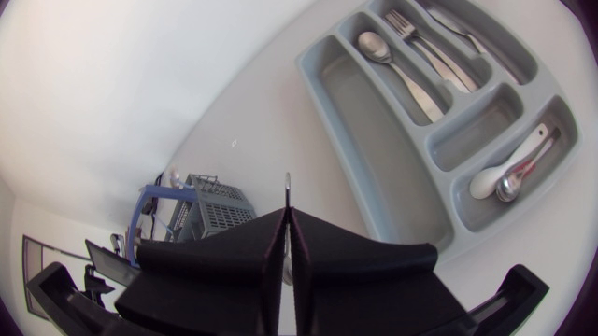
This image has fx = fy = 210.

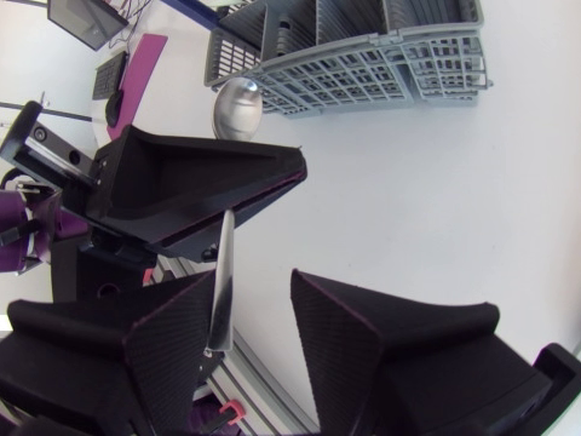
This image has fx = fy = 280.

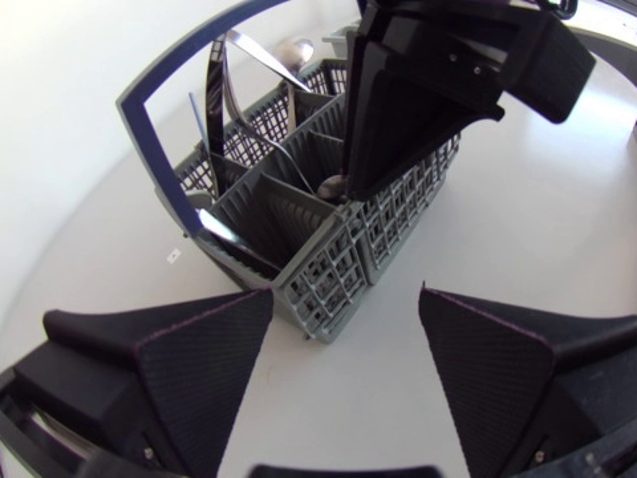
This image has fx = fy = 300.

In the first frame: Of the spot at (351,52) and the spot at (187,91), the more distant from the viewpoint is the spot at (187,91).
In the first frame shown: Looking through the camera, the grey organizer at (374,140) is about 10.4 inches away.
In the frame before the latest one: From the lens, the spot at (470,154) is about 7.6 inches away.
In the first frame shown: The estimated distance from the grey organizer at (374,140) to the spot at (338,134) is 2.0 inches.
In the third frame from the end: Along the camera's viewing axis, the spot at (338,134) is 10.2 inches out.
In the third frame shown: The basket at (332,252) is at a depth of 6.3 inches.
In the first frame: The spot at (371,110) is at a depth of 10.9 inches.
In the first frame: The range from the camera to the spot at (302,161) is 13.5 inches.
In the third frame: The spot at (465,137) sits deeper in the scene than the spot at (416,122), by 8.7 inches.
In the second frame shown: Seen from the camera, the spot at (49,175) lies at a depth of 3.2 inches.
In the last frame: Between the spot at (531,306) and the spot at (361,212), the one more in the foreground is the spot at (361,212).
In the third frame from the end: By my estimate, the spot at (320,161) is 12.6 inches from the camera.
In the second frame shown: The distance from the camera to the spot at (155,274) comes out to 15.8 inches.
